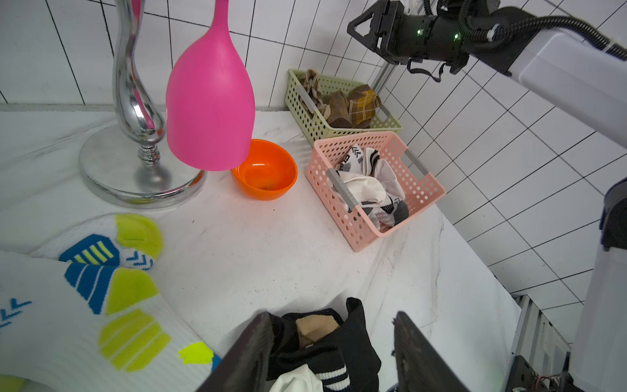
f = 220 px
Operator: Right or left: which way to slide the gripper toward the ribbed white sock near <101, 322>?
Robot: Left, judging by the image.
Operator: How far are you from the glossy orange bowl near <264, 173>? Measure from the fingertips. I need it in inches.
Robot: 13 inches.
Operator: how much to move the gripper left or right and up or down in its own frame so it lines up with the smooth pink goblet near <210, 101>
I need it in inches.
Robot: Move the gripper 4 inches left and 3 inches up.
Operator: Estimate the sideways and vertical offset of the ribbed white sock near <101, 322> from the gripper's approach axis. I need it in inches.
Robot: The alignment correction needed for the ribbed white sock near <101, 322> in the end effector's frame is 8 inches left and 4 inches down.
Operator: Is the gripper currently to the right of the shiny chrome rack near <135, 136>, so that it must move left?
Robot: Yes
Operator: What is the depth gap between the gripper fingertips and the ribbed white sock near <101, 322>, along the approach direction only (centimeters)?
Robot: 8 centimeters.
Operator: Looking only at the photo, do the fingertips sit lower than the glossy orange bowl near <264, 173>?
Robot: Yes.
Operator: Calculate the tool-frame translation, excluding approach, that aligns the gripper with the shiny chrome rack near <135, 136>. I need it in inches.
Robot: Aligning the claw with the shiny chrome rack near <135, 136> in the gripper's frame takes 9 inches left and 1 inch up.
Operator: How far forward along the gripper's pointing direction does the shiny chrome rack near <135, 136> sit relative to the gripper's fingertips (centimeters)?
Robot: It's 21 centimeters.
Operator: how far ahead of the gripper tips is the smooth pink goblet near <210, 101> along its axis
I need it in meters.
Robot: 0.14 meters.
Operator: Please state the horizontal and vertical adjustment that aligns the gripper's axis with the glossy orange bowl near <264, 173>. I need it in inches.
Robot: You'd move 4 inches left and 2 inches down.
